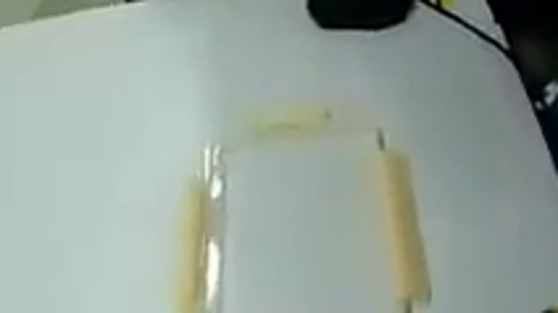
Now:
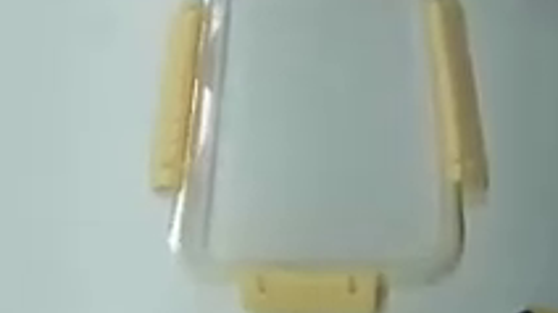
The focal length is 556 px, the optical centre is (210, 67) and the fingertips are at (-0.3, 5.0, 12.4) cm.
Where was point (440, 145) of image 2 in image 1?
[392, 272]
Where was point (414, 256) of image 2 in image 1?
out of view
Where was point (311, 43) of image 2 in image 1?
[290, 204]
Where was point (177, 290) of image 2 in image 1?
out of view
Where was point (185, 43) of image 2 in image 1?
[192, 213]
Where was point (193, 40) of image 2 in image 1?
[198, 211]
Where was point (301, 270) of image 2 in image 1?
out of view
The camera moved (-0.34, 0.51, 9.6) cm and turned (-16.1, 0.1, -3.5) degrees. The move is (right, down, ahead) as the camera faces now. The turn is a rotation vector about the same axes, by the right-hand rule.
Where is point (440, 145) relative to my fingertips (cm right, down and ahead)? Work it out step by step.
Match in image 1: (392, 272)
Lens distortion: noticeable, but triangulation still works here
Corrected for the turn = (392, 272) rotated by (16.1, -0.1, 3.5) degrees = (372, 117)
Shift in x = 372 − 440 = -68 px
Pixels from centre = 372 − 210 = 162 px
Depth = (focal length × move right − pixels from centre × move ahead) / shift = (556 × (-0.34) − 162 × 9.6) / (-68) = (-189.04 − 1555.2) / (-68) = -1744.24 / (-68) = 25.7 cm
Right of the camera ≈ 11.4 cm
Down from the camera ≈ 3.9 cm
From the fingertips = (right, down, depth) − fingertips = (11.4, 3.9, 25.7) − (-0.3, 5.0, 12.4) = (11.7, -1.1, 13.3) cm
Would the fingertips close on that exact spot? no
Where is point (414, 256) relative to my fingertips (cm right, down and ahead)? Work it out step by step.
Match in image 1: out of view, so can't triangulate
Estimated depth ≈ 23.7 cm
Right of the camera ≈ 9.6 cm
Down from the camera ≈ 8.8 cm
From the fingertips = (right, down, depth) − fingertips = (9.6, 8.8, 23.7) − (-0.3, 5.0, 12.4) = (9.9, 3.8, 11.3) cm
Would the fingertips close on that exact spot? no
